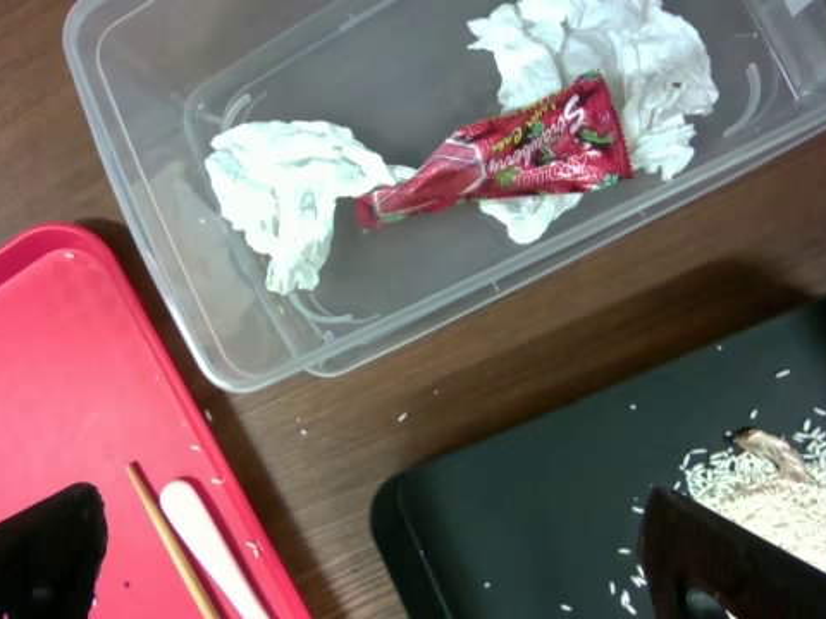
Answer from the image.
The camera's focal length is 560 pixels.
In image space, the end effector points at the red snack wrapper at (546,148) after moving up.
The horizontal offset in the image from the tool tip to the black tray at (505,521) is seven centimetres to the right.
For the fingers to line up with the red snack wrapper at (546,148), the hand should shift eight centimetres to the right.
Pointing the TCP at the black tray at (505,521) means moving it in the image down.
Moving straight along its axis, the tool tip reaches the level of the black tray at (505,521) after fifteen centimetres.
